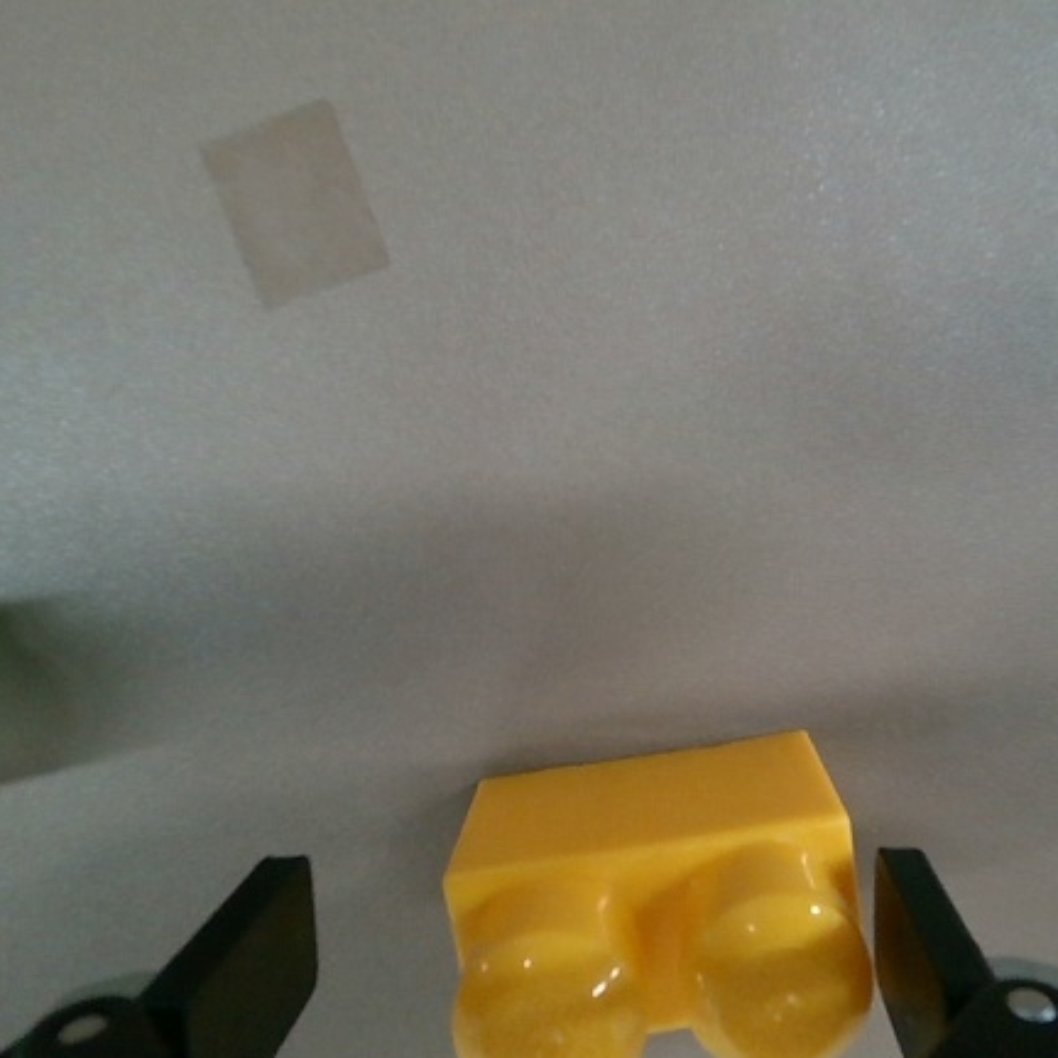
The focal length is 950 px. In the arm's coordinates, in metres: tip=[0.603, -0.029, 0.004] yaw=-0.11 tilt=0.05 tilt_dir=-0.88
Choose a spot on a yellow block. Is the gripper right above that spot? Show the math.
Yellow block: at (655, 897)
Spot straight below the gripper: (599, 871)
Offset right in the picture ≈ 0.008 m
Offset up in the picture ≈ 0.006 m (measured parallel to the ground, though from here the point appears below the landing spot)
Picture right, in the arm's axes = (cos(yaw), sin(yaw)) = (cos(-0.11), sin(-0.11)) = (0.994, -0.110)
Picture up, in the arm's axes = (-sin(yaw), cos(yaw)) = (0.110, 0.994)
Move = offset right · picture right + offset up · picture up = 0.008 · (0.994, -0.110) + 0.006 · (0.110, 0.994) = (0.009, 0.005) m
New position = tip + move = (0.603, -0.029) + (0.009, 0.005) = (0.612, -0.024) m
Length of the move = √(0.009² + 0.005²) = 0.010 m
Lined up (within 0.02 m)? 0.010 < 0.02, so yes
